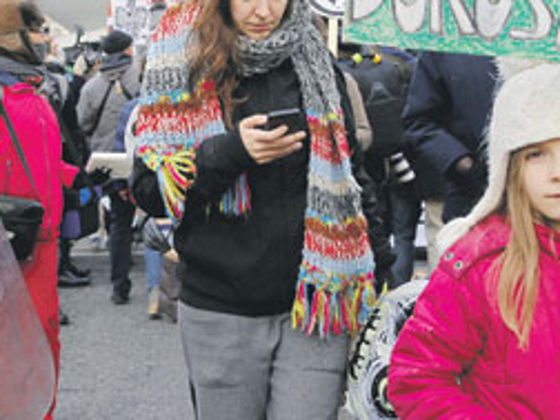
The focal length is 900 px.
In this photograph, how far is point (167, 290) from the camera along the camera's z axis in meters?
5.41

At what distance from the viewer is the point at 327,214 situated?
7.69 ft

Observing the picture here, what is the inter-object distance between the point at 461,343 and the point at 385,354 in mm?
579

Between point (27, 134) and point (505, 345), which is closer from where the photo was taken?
point (505, 345)

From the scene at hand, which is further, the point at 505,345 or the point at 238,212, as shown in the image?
the point at 238,212

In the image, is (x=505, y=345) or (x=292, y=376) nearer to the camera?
(x=505, y=345)

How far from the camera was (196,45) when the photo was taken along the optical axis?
235 centimetres

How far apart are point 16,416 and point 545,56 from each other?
4.30 feet

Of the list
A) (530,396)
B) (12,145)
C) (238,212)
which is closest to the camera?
(530,396)

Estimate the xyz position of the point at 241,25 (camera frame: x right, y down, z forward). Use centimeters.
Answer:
(-11, -48, 237)

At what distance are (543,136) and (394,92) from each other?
3230 millimetres

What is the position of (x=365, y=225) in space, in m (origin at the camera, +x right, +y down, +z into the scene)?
(0.23, 0.04, 2.50)

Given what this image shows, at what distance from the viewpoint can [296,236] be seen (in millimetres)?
2407

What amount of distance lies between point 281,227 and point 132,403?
2525 mm

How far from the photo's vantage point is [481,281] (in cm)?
187

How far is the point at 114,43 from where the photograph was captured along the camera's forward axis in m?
7.69

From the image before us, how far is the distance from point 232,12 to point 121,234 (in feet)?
15.6

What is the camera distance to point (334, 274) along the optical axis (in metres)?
2.32

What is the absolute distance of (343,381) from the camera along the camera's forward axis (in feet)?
8.10

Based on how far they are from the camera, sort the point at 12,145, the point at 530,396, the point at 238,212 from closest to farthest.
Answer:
the point at 530,396, the point at 238,212, the point at 12,145

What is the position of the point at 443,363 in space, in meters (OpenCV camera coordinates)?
(0.32, 0.30, 1.83)

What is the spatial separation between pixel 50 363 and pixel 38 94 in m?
2.23

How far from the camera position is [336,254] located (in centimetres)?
233
